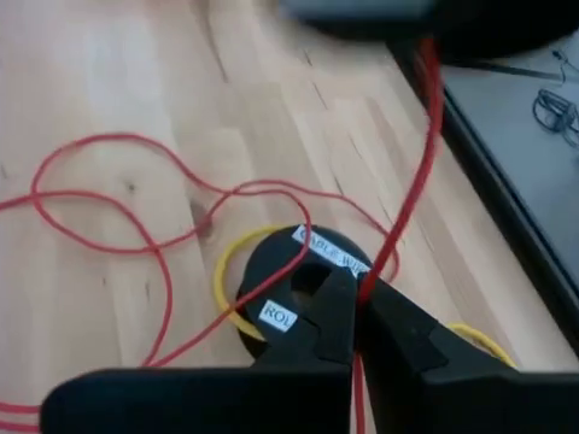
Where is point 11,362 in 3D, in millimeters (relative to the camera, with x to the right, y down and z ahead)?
(-110, 58, 162)

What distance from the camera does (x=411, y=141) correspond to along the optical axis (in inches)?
12.59

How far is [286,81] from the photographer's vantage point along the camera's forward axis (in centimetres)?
31.1

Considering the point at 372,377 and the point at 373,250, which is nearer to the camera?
the point at 372,377

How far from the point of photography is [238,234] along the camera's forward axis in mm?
224

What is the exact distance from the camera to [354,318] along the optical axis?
77mm

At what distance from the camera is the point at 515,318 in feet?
0.825

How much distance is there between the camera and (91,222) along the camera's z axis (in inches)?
7.98

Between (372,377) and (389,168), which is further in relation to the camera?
(389,168)

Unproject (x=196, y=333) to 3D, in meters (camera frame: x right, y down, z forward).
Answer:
(-0.044, 0.055, 0.189)

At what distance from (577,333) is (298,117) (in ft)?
0.814

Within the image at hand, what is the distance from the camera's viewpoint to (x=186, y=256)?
20.8 centimetres

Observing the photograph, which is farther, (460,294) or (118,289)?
(460,294)

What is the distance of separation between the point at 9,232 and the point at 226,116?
141mm

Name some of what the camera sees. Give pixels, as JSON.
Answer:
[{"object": "red cord", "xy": [112, 229]}]

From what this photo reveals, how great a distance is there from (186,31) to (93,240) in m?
0.188

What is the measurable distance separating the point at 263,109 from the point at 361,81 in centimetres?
11.0

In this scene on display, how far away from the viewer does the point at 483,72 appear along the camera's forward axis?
2.097 m
